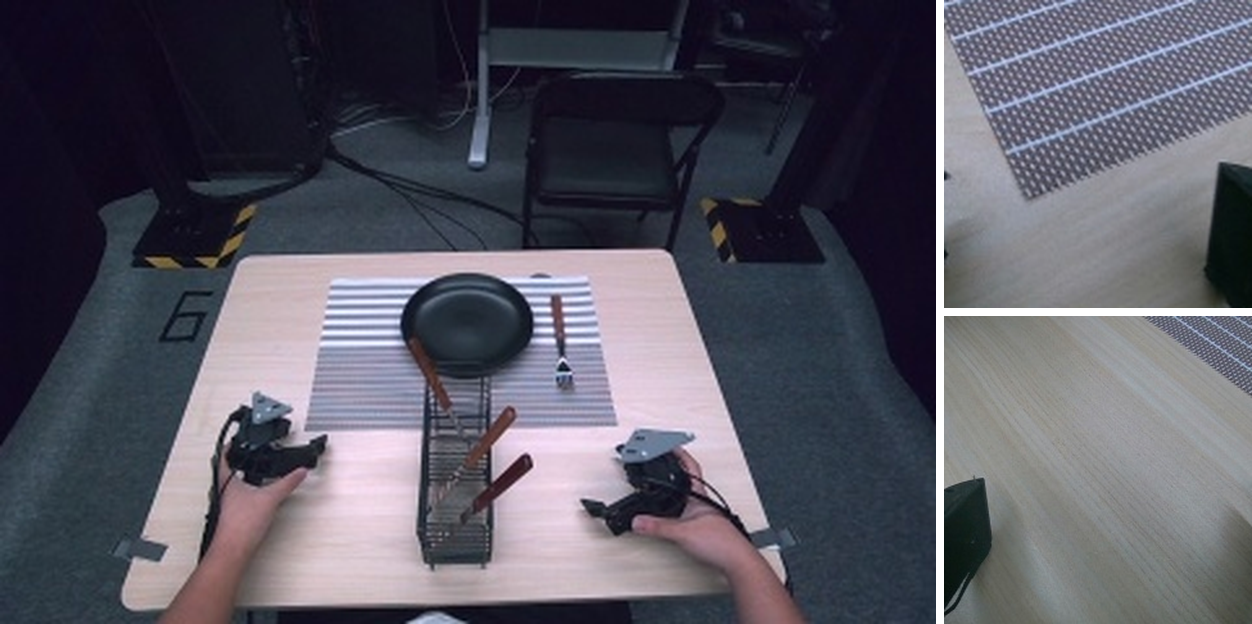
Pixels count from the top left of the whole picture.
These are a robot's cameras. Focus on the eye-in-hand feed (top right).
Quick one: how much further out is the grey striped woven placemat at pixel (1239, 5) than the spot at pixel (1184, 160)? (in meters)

0.026 m.

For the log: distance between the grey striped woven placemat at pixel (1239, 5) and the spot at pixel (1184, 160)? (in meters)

0.054 m.

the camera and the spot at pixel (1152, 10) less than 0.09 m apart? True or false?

False.

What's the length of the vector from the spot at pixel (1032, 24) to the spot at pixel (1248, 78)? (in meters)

0.059 m.

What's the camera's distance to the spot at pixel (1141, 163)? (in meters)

0.120 m.

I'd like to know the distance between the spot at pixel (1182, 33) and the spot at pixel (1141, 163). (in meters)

0.042 m.

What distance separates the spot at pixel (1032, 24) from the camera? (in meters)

0.136 m.

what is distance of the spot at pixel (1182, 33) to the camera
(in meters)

0.140 m.

